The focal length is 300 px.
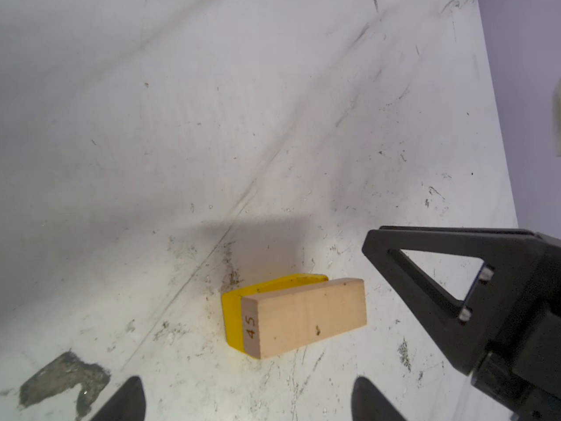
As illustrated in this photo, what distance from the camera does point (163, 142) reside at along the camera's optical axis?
0.504 feet

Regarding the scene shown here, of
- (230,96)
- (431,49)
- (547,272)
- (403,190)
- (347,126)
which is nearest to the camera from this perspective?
(547,272)

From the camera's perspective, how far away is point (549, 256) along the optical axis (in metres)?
0.131

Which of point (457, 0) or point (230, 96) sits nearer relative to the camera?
point (230, 96)

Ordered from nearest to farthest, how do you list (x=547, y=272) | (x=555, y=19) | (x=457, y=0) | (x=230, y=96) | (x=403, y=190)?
(x=547, y=272) < (x=230, y=96) < (x=403, y=190) < (x=457, y=0) < (x=555, y=19)

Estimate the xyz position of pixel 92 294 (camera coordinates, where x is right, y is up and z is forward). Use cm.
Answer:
(-8.5, -3.5, 12.4)

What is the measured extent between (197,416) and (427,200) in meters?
0.284

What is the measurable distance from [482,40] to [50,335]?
595 millimetres

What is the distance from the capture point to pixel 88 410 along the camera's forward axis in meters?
0.118

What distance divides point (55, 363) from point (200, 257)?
0.252ft

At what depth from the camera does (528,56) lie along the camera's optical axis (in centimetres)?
48.4

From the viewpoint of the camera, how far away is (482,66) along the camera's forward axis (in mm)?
463

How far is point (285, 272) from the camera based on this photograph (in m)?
0.196

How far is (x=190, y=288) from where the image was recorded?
0.503 feet

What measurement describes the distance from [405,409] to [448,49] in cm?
37.9

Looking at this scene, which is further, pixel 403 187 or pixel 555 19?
pixel 555 19

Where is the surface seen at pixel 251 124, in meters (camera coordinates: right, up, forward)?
(-0.020, 0.051, 0.191)

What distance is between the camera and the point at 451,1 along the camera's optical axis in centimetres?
41.4

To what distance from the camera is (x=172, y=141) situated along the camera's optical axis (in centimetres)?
15.7

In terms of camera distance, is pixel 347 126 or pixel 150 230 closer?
pixel 150 230

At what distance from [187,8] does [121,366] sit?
0.599 ft

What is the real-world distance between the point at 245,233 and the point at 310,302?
0.185ft

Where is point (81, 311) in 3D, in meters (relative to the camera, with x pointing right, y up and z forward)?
(-0.088, -0.042, 0.121)
